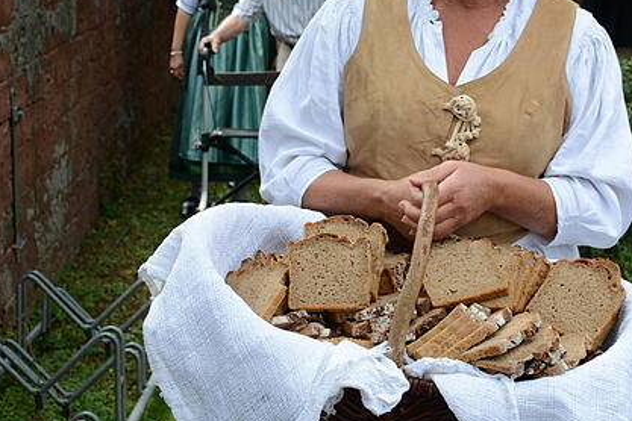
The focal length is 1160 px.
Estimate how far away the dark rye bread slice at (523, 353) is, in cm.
164.6
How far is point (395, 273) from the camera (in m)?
1.940
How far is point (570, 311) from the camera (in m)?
1.836
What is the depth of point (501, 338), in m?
1.672
